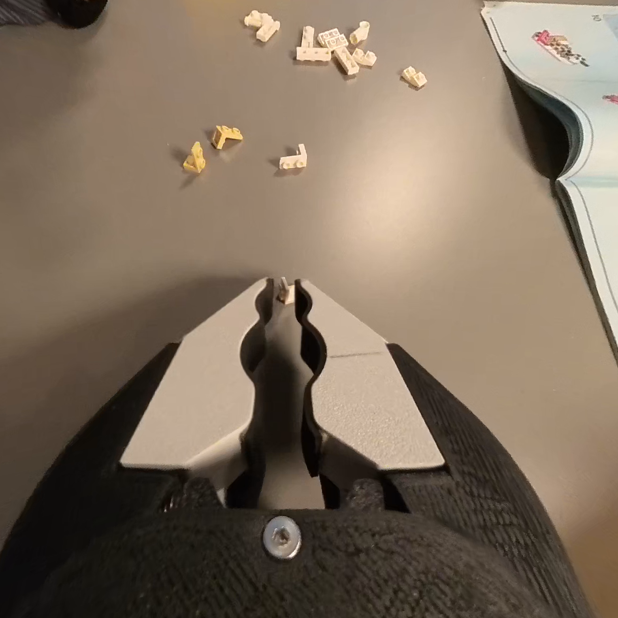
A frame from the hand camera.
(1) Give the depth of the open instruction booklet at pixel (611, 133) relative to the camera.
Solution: About 199 mm.
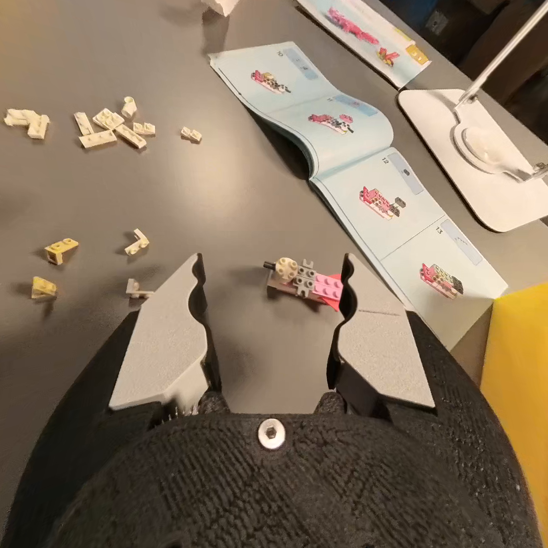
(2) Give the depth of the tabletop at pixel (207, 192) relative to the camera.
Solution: About 195 mm.
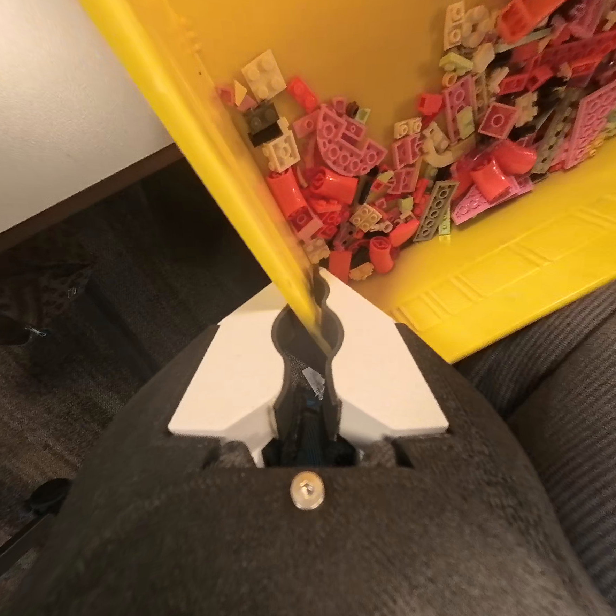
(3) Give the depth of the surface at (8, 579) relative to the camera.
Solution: About 1165 mm.
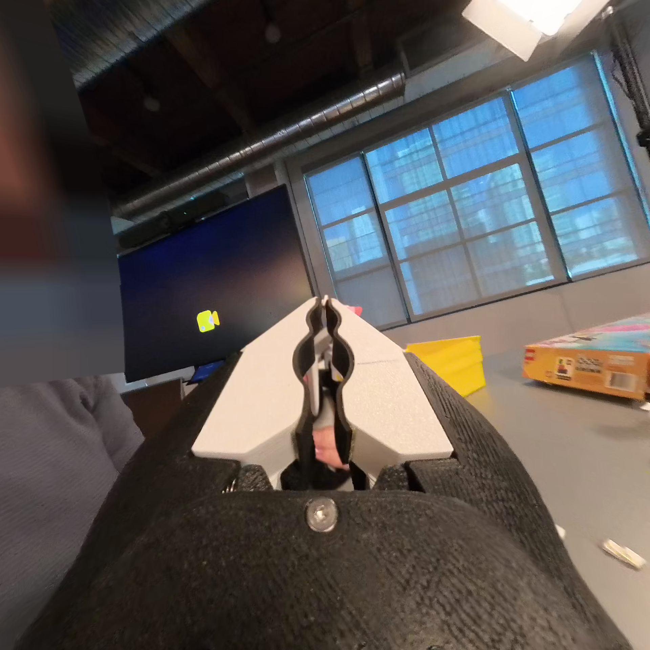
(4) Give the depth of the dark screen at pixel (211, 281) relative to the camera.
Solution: About 1863 mm.
